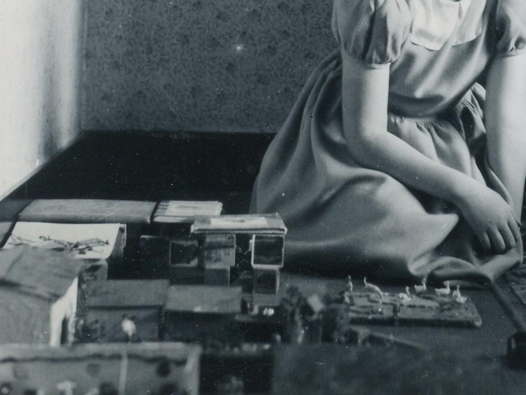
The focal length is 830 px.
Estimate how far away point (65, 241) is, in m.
1.452
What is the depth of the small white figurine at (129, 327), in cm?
107.7
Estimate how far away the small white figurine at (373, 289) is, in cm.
135.1
